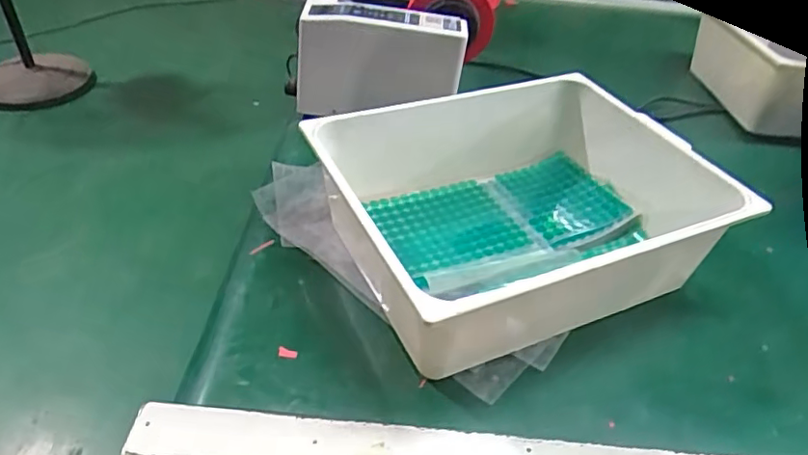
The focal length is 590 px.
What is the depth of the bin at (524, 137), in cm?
61.3
